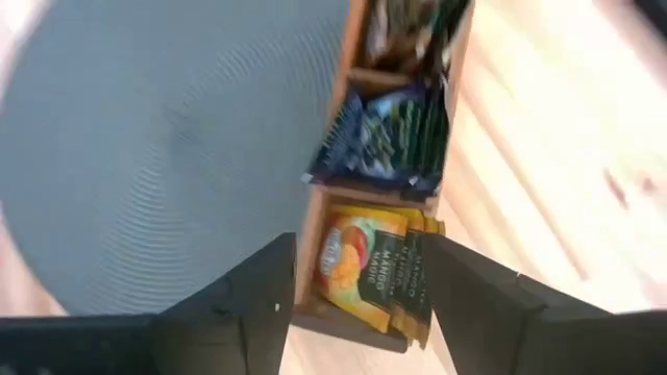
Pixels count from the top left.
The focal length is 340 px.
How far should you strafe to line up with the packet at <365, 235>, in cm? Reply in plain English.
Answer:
The TCP must translate sideways to align with the packet at <365, 235>, by 1.0 centimetres to the right.
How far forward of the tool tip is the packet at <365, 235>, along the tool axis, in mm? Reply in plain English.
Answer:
The approach-axis offset between the TCP and the packet at <365, 235> is 86 millimetres.
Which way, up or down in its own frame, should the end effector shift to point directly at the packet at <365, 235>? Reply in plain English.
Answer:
In gripper coordinates, pointing straight at the packet at <365, 235> requires the gripper to move down.
